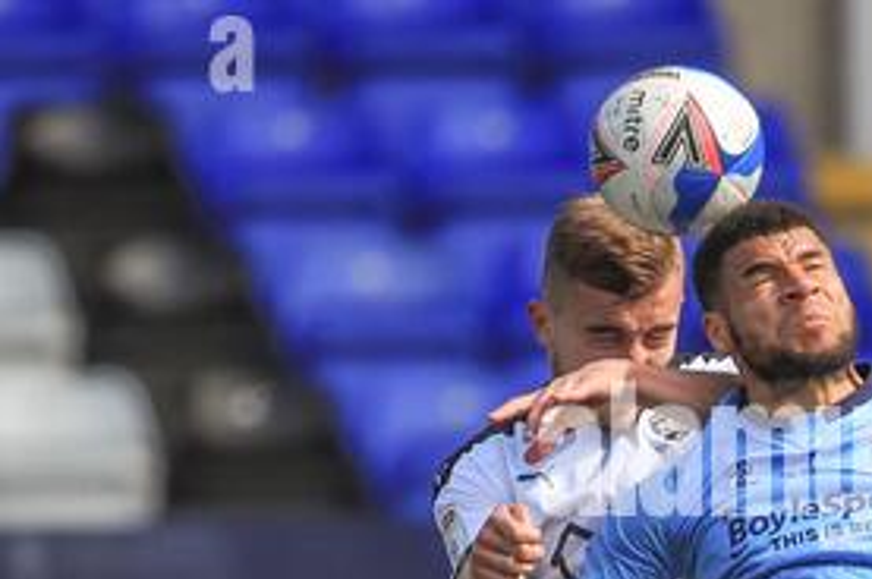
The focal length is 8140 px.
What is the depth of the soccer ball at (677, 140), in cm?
945.3
